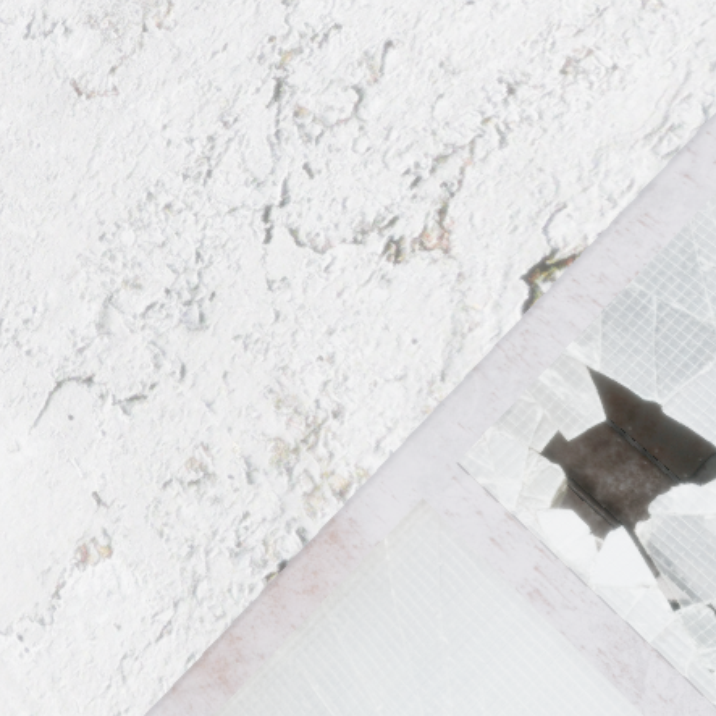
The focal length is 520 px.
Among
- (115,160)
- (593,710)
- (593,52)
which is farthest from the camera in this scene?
(593,710)

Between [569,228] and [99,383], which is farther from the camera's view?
[99,383]

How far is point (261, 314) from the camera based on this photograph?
1.64 metres

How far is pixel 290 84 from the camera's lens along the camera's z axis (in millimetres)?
1627

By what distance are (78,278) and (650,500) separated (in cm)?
810

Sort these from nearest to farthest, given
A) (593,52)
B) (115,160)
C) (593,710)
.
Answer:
(593,52) → (115,160) → (593,710)

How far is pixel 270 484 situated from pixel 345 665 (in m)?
9.51

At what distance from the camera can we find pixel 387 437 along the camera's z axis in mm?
1597

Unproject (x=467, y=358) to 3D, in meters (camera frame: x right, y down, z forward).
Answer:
(0.32, -0.01, 1.57)

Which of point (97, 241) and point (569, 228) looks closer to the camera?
point (569, 228)

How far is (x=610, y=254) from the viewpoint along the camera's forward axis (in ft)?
5.13

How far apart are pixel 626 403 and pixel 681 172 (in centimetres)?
692

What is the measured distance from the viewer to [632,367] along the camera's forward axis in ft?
25.5

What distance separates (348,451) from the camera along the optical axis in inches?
63.4

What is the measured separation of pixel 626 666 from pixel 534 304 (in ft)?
3.31

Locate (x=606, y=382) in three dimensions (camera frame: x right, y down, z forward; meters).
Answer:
(3.49, 0.29, 7.80)

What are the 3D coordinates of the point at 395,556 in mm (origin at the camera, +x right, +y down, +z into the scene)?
(998, 5760, 16084)

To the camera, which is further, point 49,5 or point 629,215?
point 49,5

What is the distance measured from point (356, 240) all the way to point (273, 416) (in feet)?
2.01

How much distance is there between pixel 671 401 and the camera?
7.71m

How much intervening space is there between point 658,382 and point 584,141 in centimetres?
717

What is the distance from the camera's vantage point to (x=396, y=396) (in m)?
1.59

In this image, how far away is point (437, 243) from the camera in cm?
158
